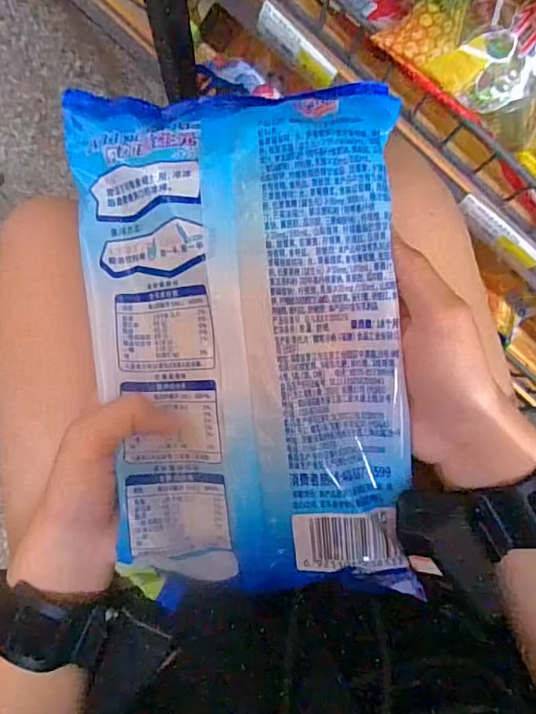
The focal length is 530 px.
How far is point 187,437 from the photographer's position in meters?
0.270

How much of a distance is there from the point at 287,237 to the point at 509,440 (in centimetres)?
13.9

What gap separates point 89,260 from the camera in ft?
0.913

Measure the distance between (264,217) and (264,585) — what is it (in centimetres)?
18.7

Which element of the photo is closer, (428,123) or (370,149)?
(370,149)

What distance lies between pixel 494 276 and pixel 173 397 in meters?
0.500

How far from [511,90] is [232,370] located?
27.0cm

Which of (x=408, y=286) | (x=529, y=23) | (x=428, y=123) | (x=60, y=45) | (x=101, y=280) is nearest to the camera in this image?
(x=408, y=286)

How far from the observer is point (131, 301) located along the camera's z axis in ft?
0.908

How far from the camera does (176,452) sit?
26.9 centimetres

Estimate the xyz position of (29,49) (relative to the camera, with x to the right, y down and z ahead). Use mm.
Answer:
(-361, -464, 801)

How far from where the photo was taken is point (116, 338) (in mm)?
272

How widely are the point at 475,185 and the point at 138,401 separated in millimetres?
325

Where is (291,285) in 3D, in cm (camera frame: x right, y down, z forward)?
(1.1, -3.4, 25.7)

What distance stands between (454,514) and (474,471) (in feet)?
0.086

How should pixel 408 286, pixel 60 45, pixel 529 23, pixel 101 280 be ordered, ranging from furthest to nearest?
1. pixel 60 45
2. pixel 529 23
3. pixel 101 280
4. pixel 408 286

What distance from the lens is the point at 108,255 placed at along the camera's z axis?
0.279 metres

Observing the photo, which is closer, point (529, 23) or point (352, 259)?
point (352, 259)

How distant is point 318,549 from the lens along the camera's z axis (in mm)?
267

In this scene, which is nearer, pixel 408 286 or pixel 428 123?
pixel 408 286

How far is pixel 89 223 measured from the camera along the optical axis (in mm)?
279

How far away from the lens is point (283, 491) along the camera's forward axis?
26.1cm

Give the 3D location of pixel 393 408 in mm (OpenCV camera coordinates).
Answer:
(61, 26, 265)
